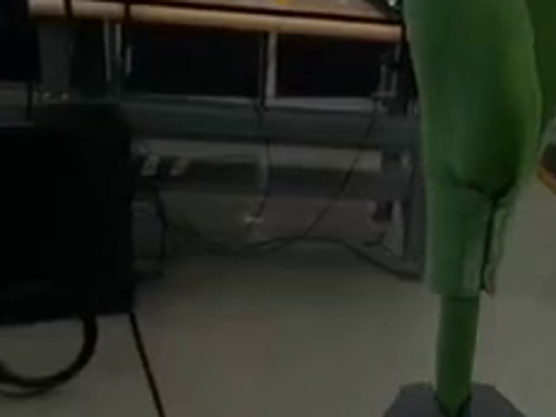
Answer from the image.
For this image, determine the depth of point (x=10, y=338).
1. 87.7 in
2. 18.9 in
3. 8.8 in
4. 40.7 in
1. 87.7 in
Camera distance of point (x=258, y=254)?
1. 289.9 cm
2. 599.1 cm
1. 289.9 cm
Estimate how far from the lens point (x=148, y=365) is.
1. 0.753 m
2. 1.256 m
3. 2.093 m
3. 2.093 m
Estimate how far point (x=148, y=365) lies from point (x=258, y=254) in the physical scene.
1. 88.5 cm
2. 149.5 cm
1. 88.5 cm
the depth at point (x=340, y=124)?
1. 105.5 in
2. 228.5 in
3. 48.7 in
1. 105.5 in
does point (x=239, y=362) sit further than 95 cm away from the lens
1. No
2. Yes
2. Yes
